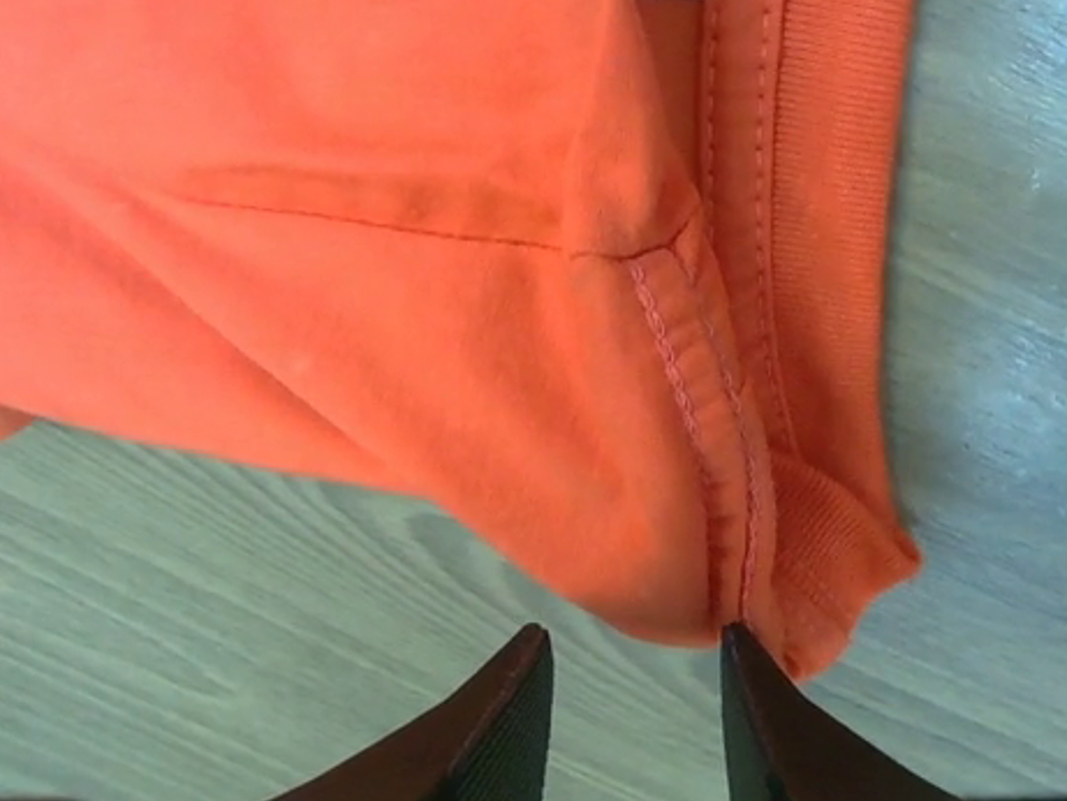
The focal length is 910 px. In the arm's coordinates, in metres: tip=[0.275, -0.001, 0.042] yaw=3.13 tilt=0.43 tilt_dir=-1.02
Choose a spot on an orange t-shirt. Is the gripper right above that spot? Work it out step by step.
Orange t-shirt: at (510, 246)
Where the gripper would land: (647, 608)
Gap right in the image ≈ -0.024 m
Gap up in the image ≈ 0.059 m
Image right, in the arm's axes = (cos(yaw), sin(yaw)) = (cos(3.13), sin(3.13)) = (-1.000, 0.012)
Image up, in the arm's axes = (-sin(yaw), cos(yaw)) = (-0.012, -1.000)
Move = gap right · image right + gap up · image up = -0.024 · (-1.000, 0.012) + 0.059 · (-0.012, -1.000) = (0.023, -0.059) m
New position = tip + move = (0.275, -0.001) + (0.023, -0.059) = (0.298, -0.060) m
Distance to move = √(0.023² + (-0.059)²) = 0.063 m
Lined up (within 0.02 m)? 0.063 ≥ 0.02, so no
